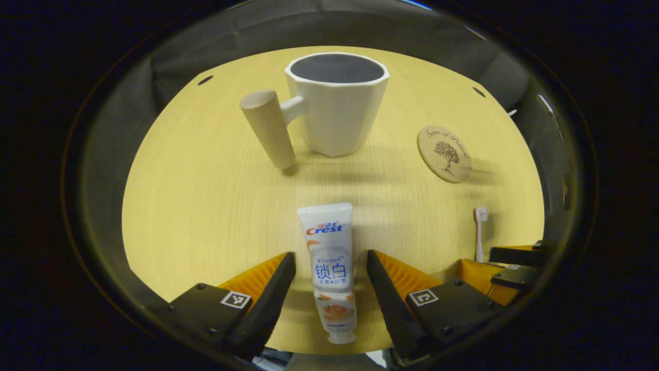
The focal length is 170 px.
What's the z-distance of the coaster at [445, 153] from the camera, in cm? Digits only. 18.1
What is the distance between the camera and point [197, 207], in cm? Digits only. 16.3
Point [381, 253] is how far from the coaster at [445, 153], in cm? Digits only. 17.3
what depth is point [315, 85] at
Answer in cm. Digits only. 8.6
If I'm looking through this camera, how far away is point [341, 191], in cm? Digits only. 16.9
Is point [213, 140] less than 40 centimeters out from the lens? Yes.
